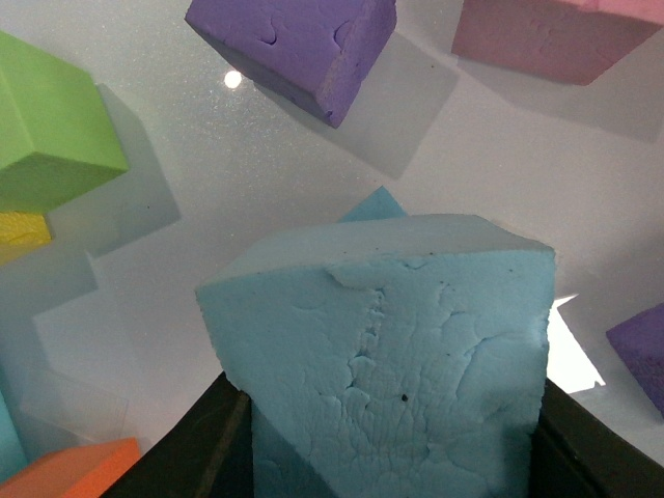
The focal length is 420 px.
checking depth order, the surface at [122, 128] or the surface at [574, 15] nearer the camera?

The surface at [574, 15]

If you measured from the camera, would the surface at [402, 91] or the surface at [482, 469] be closer?

The surface at [482, 469]

How far from the camera would you say the surface at [247, 435] is? (Unit: cm)

7.1cm

